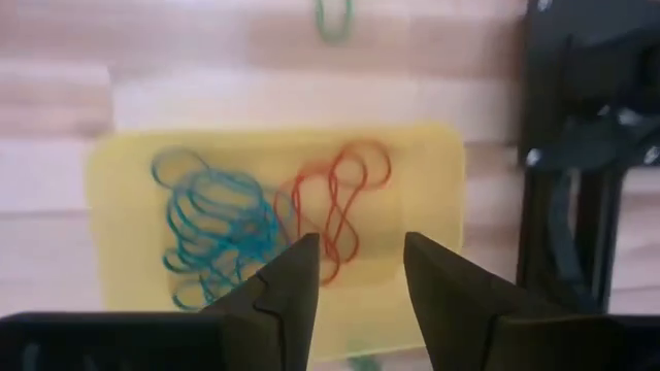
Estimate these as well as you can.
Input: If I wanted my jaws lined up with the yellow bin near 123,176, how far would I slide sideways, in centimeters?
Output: left by 14.3
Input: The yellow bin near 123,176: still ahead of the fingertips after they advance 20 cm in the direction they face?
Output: No
